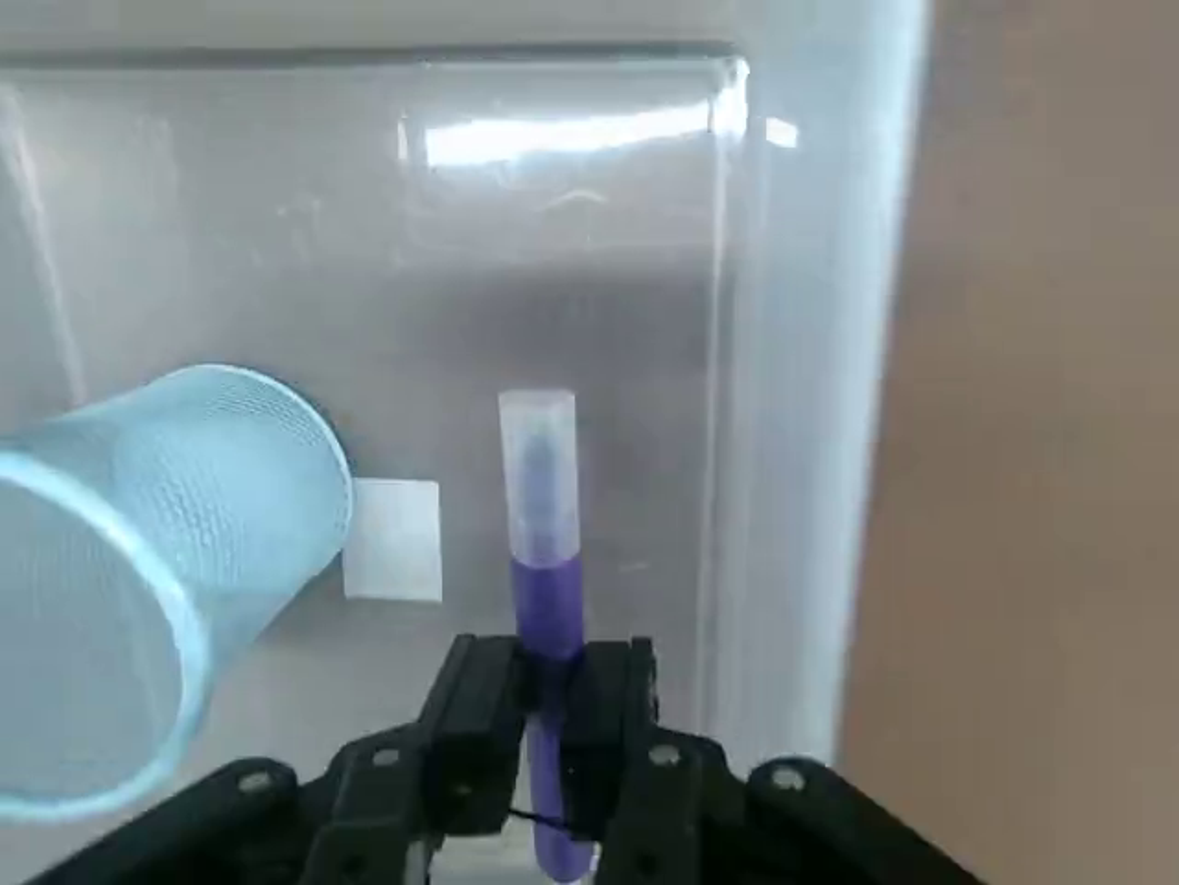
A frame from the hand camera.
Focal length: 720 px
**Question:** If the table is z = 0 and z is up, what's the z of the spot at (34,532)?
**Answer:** 2.5cm

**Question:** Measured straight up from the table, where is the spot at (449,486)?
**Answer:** 0.0cm

